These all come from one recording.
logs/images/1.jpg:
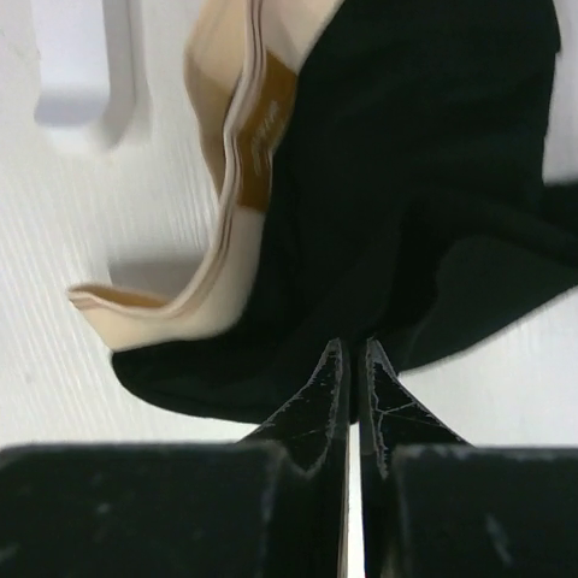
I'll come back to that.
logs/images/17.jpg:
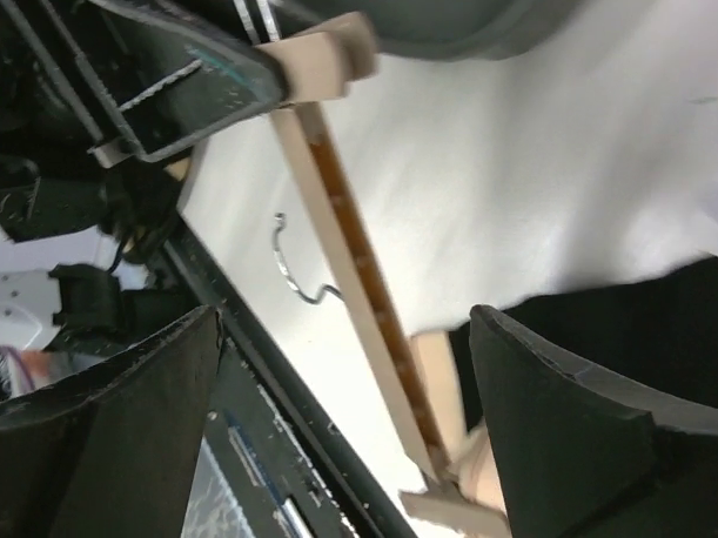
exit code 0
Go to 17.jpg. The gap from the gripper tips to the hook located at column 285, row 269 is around 12 inches.
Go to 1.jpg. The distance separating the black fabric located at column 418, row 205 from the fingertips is 3 inches.
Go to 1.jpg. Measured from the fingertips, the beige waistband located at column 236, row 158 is 3 inches away.
